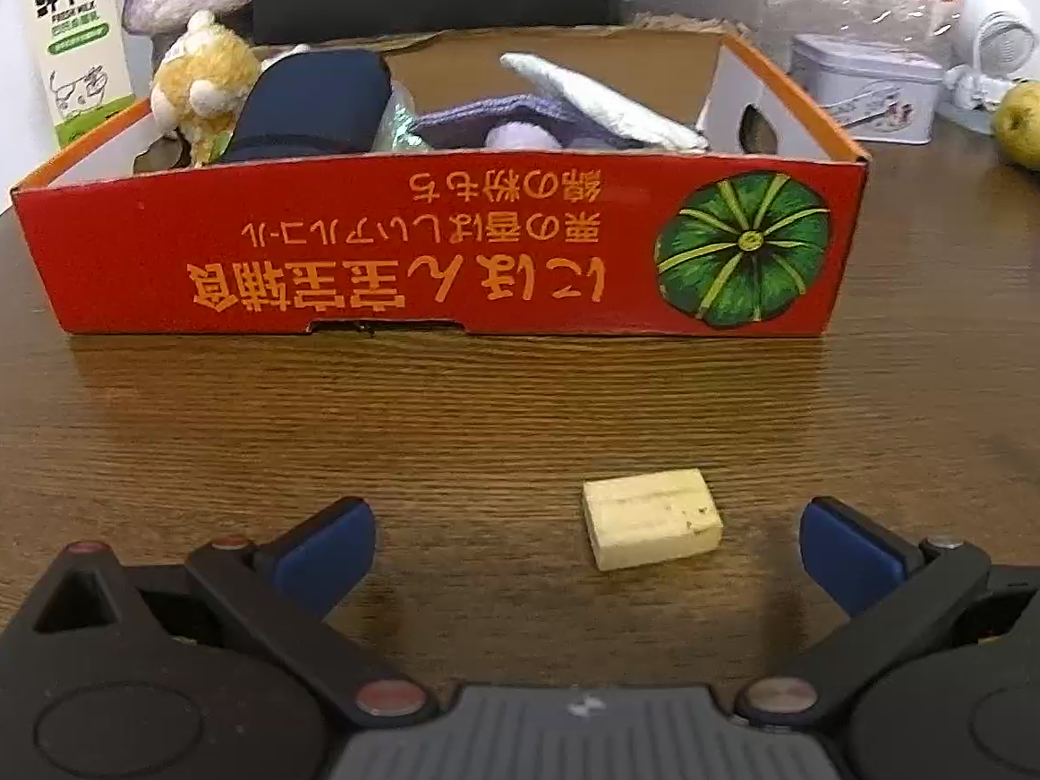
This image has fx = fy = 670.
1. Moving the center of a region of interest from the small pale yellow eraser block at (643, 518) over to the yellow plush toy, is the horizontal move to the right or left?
left
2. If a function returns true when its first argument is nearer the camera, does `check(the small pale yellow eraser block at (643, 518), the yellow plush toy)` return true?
yes
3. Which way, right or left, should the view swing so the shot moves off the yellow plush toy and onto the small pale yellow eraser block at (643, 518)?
right
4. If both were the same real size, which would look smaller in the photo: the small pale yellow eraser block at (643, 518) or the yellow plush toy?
the yellow plush toy
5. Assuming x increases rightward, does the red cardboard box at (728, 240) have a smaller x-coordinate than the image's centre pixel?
no
